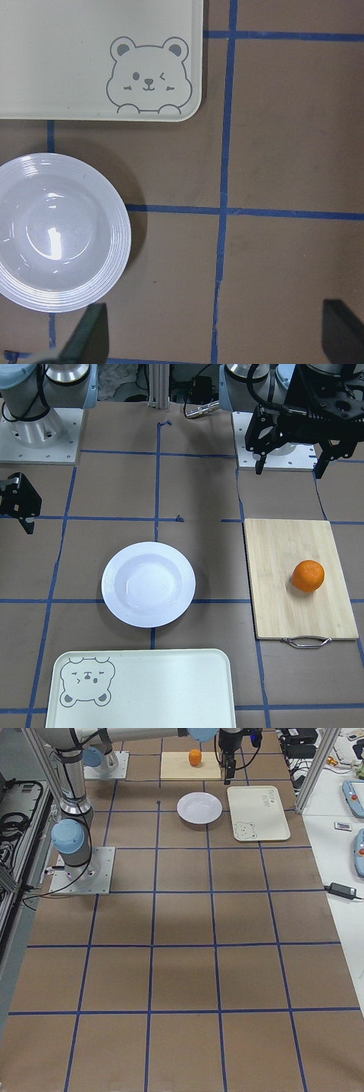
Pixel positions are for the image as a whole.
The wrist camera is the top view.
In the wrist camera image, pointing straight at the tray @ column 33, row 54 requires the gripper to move up.
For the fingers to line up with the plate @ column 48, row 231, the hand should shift 21 cm left.
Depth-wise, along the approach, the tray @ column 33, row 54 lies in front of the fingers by 34 cm.
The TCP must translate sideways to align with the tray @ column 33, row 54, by 22 cm left.
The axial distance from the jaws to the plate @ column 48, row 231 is 34 cm.
